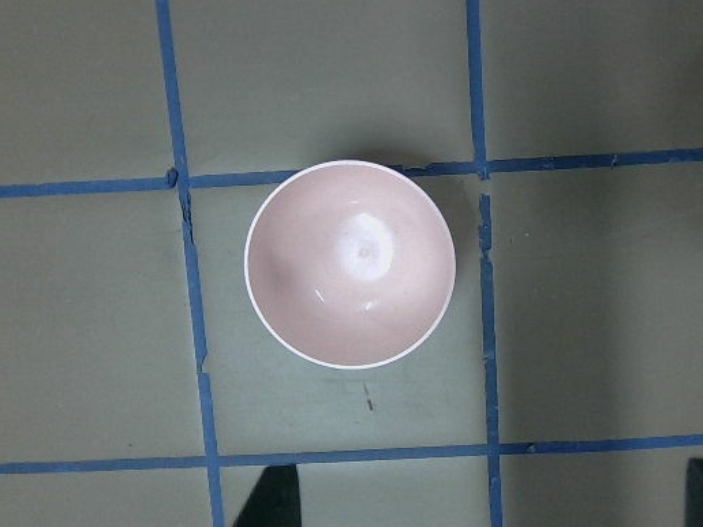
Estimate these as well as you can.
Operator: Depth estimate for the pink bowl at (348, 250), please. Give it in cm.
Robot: 50.3 centimeters.
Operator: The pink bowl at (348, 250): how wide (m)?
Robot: 0.148 meters.
